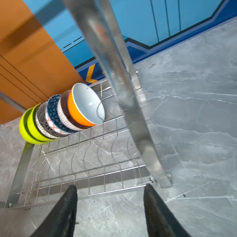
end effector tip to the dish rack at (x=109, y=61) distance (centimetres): 9.8
